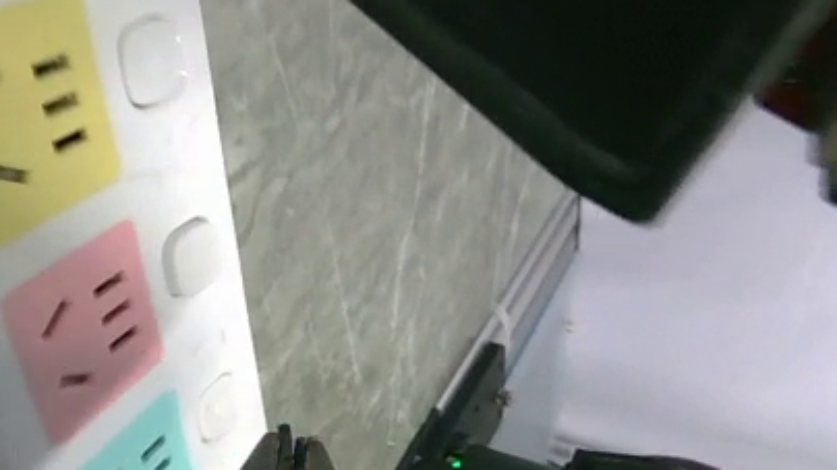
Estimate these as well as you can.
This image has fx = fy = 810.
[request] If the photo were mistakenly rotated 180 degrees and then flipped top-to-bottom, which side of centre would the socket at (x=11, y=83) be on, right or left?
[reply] Right.
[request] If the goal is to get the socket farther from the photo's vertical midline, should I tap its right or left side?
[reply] Right.
